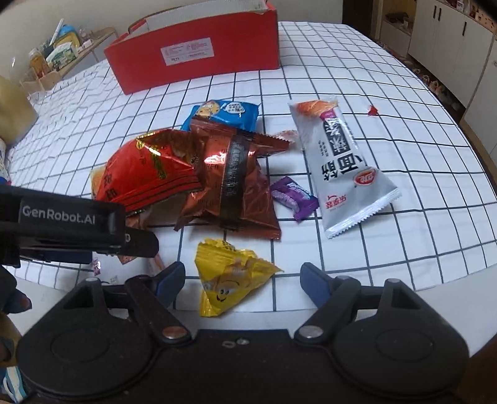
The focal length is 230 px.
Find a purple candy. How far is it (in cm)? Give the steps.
Location: (293, 197)
Opposite edges: (276, 180), (311, 214)
Span in the image = sqrt((311 - 276)^2 + (214 - 180)^2) = 49 px
Physical span ≈ 4.2 cm
Depth = focal length * physical span / span in the image = 230 * 4.2 / 49 = 19.7 cm
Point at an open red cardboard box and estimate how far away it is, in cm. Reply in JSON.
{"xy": [193, 58], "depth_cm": 28.9}
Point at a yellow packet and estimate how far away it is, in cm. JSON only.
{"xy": [229, 276], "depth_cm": 12.4}
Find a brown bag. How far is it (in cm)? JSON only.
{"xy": [232, 182], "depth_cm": 15.3}
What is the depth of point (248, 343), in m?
0.054
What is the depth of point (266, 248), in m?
0.174
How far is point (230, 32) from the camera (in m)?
0.251
